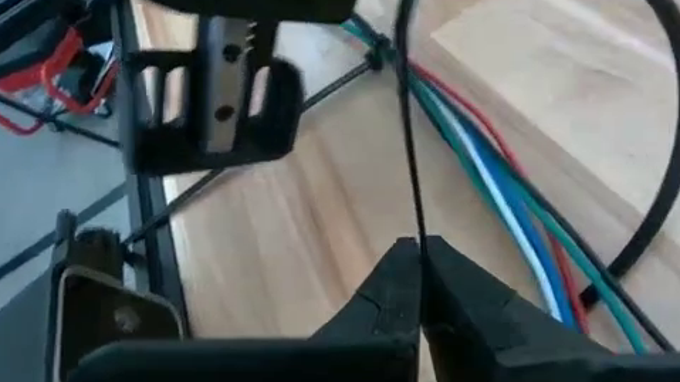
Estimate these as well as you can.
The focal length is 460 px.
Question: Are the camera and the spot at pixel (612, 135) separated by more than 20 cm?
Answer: nope

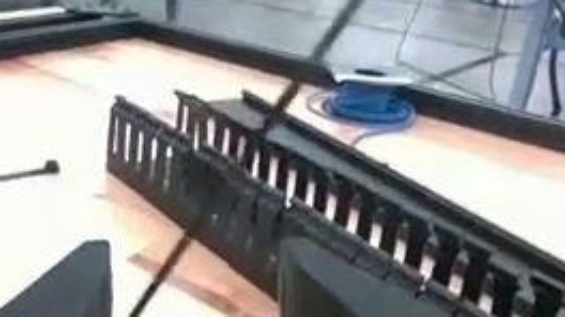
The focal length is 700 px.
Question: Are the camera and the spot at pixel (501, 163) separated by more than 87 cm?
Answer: nope

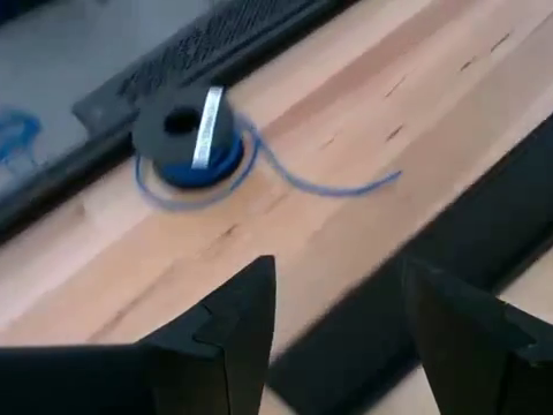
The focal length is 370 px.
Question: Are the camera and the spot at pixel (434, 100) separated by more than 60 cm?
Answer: nope

